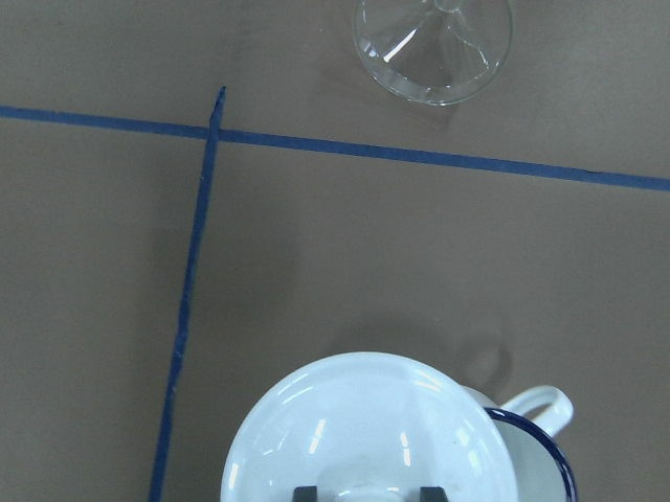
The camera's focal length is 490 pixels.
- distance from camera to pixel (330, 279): 36.6cm
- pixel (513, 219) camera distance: 36.3cm
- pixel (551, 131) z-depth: 36.3cm
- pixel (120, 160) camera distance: 37.1cm
